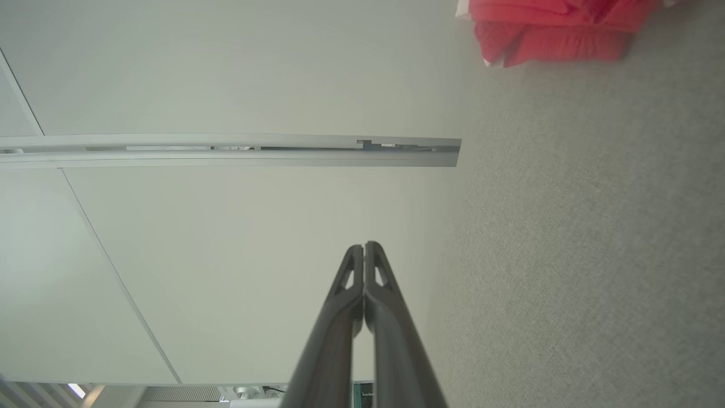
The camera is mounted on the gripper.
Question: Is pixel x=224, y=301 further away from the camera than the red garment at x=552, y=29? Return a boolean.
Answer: True

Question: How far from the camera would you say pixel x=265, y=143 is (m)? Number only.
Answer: 0.667

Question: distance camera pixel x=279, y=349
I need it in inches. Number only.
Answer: 38.4

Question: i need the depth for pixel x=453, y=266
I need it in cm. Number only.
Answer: 37.2

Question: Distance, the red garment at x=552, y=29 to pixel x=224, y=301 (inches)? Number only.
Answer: 38.4

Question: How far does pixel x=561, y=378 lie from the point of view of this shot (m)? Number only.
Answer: 0.174

